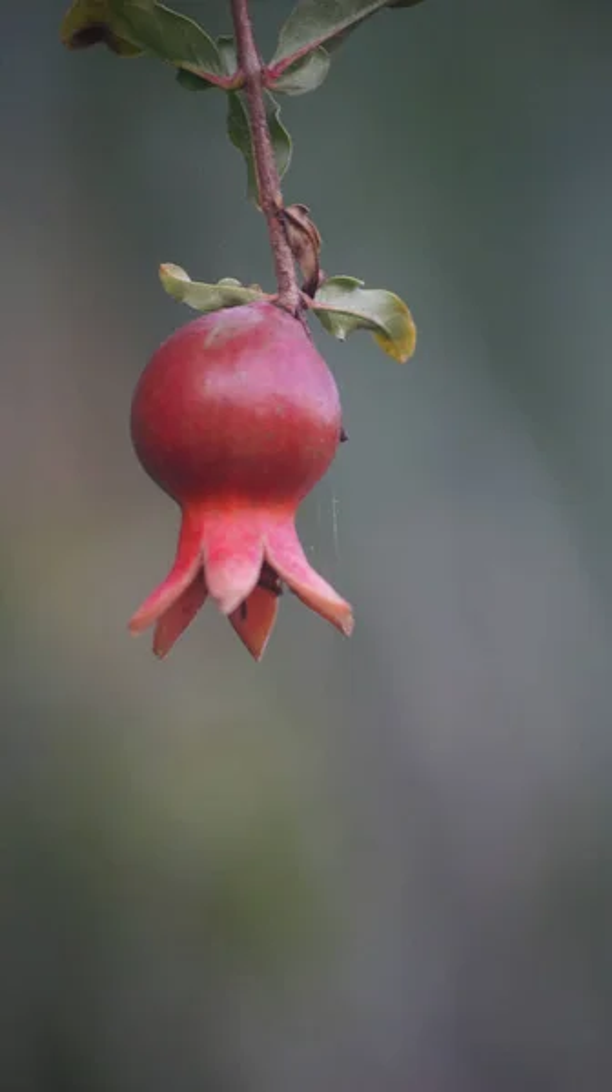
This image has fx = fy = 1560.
distance from the green leaf at pixel (206, 292) to the pomegranate at pixel (235, 466): 3.9 centimeters
distance from pixel (199, 488) to pixel (255, 346): 2.6 centimeters
distance from pixel (163, 403) to pixel (283, 80): 7.1 centimeters
camera depth of the pomegranate at pixel (235, 466): 26.4 centimeters
the green leaf at pixel (206, 292) observed depth: 28.3 centimeters
sensor-to-pixel (283, 80) distance: 29.3 centimeters
pixel (199, 488) distance from lens: 26.8 centimeters
